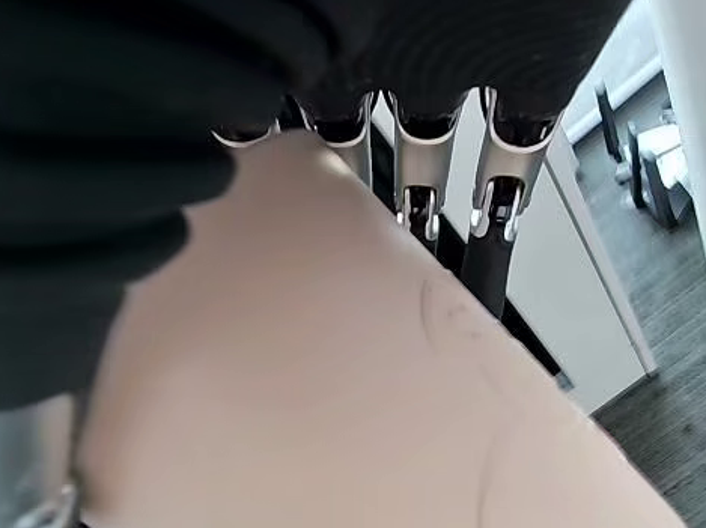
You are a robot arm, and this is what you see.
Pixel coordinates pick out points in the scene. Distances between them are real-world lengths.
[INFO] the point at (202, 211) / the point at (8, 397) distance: 3.9 centimeters
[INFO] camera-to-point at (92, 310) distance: 6.2 centimeters
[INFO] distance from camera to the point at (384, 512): 7.9 centimeters
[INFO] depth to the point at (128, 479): 8.1 centimeters
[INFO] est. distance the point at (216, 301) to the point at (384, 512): 4.6 centimeters
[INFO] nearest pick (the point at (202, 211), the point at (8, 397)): the point at (8, 397)
